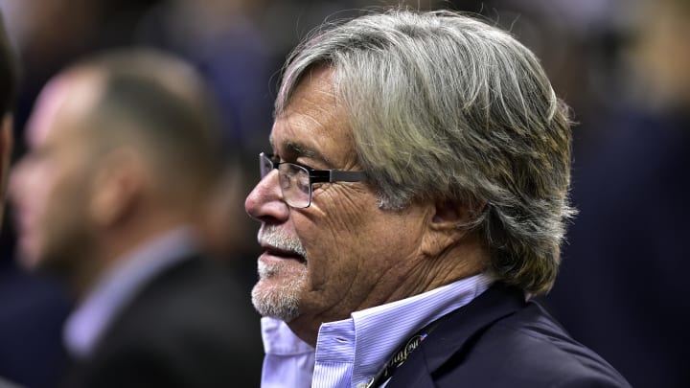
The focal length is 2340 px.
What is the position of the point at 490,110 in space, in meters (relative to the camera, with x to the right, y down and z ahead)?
(0.38, -0.22, 6.10)

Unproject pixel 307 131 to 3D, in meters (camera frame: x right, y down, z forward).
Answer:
(-0.10, -0.17, 6.35)

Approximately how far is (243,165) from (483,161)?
6431 millimetres

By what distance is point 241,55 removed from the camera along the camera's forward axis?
1711 centimetres

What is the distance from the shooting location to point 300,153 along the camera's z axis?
6.40m

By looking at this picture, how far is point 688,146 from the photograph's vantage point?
11.9m

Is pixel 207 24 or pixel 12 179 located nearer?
pixel 12 179

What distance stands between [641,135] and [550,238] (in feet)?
20.5

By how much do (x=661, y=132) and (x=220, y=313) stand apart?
320cm

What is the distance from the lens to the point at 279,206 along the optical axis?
6473 mm

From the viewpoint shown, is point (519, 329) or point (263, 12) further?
point (263, 12)

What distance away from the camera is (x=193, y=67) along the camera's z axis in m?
17.0

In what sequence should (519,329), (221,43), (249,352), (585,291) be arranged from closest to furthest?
(519,329)
(249,352)
(585,291)
(221,43)

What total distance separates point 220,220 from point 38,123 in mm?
1639

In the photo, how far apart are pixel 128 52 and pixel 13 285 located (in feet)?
5.56

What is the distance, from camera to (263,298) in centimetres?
629

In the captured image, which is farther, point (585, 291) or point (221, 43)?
point (221, 43)

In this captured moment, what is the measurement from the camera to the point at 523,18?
1501 centimetres

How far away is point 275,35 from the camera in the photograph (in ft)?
57.0

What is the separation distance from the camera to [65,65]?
18281mm

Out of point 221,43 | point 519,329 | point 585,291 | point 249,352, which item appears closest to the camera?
point 519,329

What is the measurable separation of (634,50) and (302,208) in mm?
8384

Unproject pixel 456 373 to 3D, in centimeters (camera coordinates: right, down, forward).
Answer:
(28, 44, 577)
